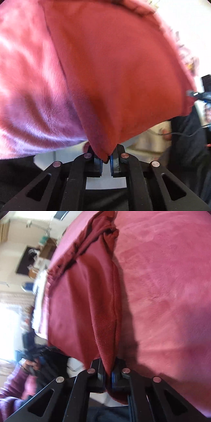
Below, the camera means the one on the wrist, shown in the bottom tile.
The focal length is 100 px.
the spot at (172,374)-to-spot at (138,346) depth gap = 1.3 in
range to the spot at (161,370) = 3.1 in
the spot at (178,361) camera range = 2.7 in
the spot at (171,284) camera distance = 3.2 in
